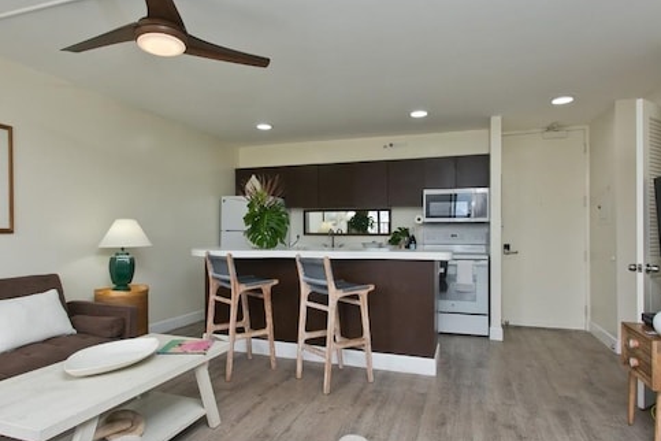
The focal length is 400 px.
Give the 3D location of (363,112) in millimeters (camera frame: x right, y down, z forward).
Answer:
(345, -1146, 4373)

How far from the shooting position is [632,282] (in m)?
3.58

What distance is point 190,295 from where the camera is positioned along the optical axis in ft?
16.2

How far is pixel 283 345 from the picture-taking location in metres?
3.63

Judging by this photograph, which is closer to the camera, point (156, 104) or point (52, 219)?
point (52, 219)

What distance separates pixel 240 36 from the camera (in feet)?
8.73

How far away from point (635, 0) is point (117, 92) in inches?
155

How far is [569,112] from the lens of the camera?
4351 mm

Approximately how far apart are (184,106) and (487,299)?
387 centimetres

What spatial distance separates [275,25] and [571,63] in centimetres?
223

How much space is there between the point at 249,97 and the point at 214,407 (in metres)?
2.76

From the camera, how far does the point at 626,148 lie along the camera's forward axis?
3855 mm

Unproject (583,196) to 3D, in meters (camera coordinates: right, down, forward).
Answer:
(2.94, -0.27, 4.80)

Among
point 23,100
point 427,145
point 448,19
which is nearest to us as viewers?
point 448,19

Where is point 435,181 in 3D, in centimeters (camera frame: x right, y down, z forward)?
(128, -47, 497)

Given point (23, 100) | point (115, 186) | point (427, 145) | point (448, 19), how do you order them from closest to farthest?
point (448, 19)
point (23, 100)
point (115, 186)
point (427, 145)

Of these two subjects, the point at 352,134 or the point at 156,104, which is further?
the point at 352,134

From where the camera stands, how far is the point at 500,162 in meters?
4.56

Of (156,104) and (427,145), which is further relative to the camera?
(427,145)

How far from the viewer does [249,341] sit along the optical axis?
3614 mm

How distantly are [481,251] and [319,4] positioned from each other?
11.5 ft

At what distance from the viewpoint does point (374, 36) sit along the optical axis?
8.82 feet

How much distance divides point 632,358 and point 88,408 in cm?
281
